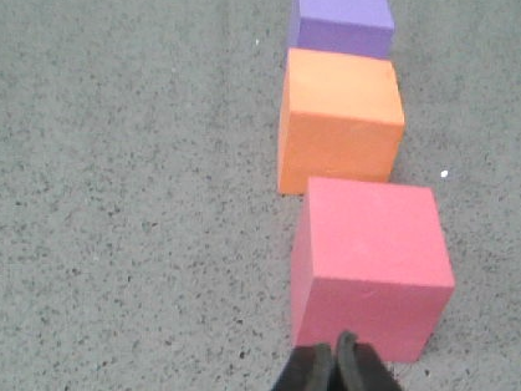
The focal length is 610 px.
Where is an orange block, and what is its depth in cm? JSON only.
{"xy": [343, 118], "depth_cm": 31.5}
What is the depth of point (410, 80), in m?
0.464
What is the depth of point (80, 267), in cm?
29.5
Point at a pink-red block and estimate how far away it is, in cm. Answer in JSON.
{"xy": [371, 259], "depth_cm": 24.9}
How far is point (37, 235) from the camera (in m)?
0.303
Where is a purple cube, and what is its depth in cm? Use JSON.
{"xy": [340, 15], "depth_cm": 38.6}
